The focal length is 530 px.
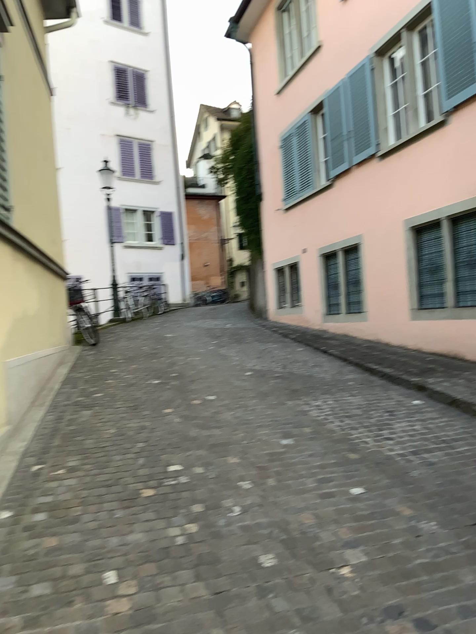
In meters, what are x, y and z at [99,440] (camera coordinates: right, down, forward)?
(-1.09, 0.98, 4.13)

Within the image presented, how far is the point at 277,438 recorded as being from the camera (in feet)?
13.6

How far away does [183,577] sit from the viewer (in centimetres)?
239

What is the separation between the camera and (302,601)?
2.21 m

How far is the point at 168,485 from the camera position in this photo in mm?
3338

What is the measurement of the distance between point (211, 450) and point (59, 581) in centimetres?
167

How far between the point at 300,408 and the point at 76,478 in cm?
222

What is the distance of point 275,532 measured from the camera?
276 centimetres

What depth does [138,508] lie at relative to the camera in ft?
9.98

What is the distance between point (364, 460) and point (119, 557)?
72.2 inches

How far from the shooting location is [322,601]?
7.27ft

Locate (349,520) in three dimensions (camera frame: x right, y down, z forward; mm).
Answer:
(598, 1108, 2869)

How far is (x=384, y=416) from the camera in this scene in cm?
466

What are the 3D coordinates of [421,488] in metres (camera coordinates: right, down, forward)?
(1.11, 1.06, 3.24)

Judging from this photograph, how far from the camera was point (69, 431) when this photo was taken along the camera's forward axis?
4.33m
